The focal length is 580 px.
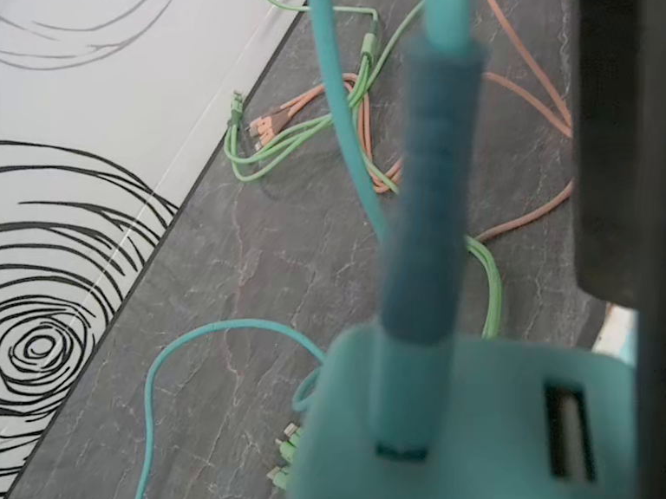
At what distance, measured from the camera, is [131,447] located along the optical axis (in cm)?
45.2

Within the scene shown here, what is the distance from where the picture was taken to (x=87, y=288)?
22.00 inches

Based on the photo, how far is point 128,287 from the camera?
57.4 centimetres

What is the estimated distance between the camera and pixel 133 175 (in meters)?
0.548

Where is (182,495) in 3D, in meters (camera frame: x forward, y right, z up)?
(0.401, -0.085, -0.139)

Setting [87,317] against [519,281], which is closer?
[519,281]

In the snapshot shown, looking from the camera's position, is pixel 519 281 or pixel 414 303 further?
pixel 519 281

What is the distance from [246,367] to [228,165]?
0.570 feet

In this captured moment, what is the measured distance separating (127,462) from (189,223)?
0.549 ft

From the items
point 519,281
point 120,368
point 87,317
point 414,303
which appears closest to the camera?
point 414,303

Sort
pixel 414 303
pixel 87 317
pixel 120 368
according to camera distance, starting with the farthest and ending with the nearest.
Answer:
pixel 87 317 > pixel 120 368 > pixel 414 303

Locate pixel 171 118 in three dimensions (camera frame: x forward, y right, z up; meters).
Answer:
(0.548, -0.135, 0.110)

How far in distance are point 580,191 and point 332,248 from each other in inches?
12.00

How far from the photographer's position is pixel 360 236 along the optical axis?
1.242ft

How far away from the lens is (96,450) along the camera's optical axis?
0.476 metres

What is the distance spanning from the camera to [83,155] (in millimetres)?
524

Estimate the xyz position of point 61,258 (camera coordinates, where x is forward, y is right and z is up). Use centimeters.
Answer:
(54.2, -21.4, -0.3)

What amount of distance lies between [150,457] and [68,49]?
291 mm

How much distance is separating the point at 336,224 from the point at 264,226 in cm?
7.1

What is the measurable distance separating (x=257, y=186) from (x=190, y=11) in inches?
6.62

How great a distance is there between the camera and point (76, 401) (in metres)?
0.518

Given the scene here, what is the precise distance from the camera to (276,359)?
1.277ft
